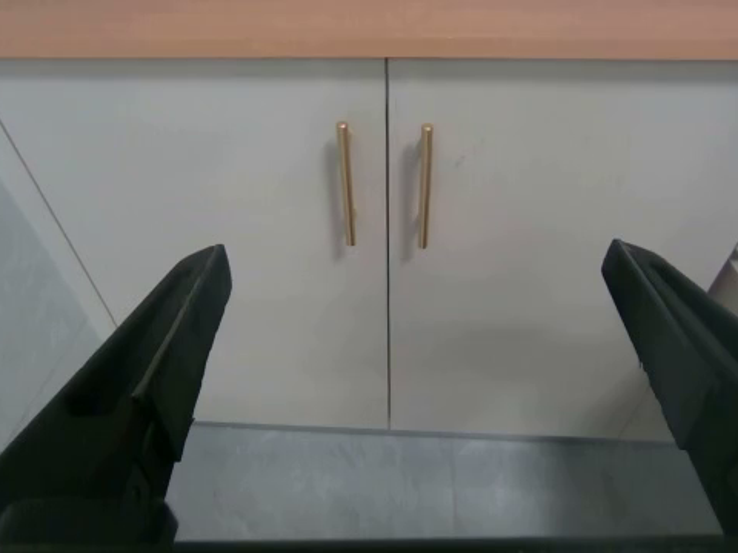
Find the distance between the surface at (640, 74) and the surface at (389, 111).
Options: 14.1 in | 8.3 in | 23.9 in
8.3 in
Between the surface at (568, 122) and the surface at (540, 331), what's the distance?
Options: 11.6 in | 5.8 in
11.6 in
Distance of the surface at (640, 74) from the lens?
Options: 31.5 in | 8.2 in | 61.9 in | 16.0 in
16.0 in
Work out how far the surface at (540, 331) is from the camera's viewpoint.
Options: 17.6 in | 52.9 in | 36.6 in | 25.4 in
25.4 in
Along the viewing direction, how far away is the surface at (408, 157)?
Options: 36.4 in | 19.0 in | 9.9 in | 69.6 in
19.0 in
Which one is more distant from the lens: the surface at (43, 201) or the surface at (568, 122)?
Options: the surface at (568, 122) | the surface at (43, 201)
the surface at (43, 201)
Is the surface at (389, 111) located more distant from the camera compared to the surface at (8, 317)?
Options: No | Yes
No
Please give distance of the surface at (43, 201) from the surface at (8, 317).
Options: 8.7 in | 5.4 in
5.4 in
